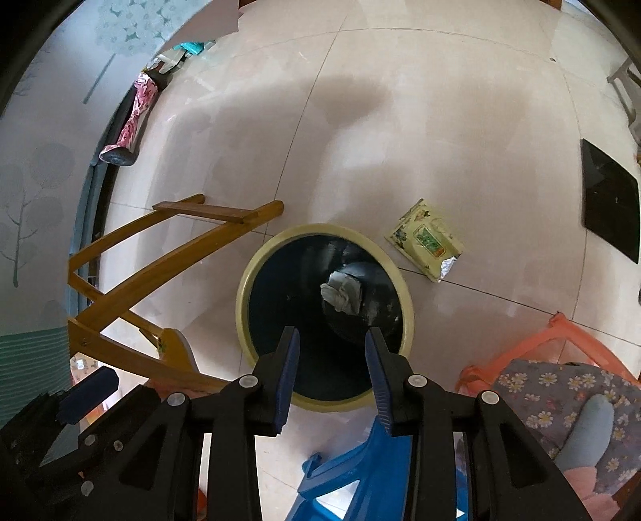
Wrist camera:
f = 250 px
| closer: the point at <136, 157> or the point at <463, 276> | point at <463, 276> |
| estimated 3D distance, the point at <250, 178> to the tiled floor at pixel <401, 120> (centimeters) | 41.9 |
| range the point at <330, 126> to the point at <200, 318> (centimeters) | 65.5 |
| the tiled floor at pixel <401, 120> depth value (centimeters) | 47.9 |
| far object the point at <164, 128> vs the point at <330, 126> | point at <164, 128> |
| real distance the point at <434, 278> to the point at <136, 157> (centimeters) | 150.0 |
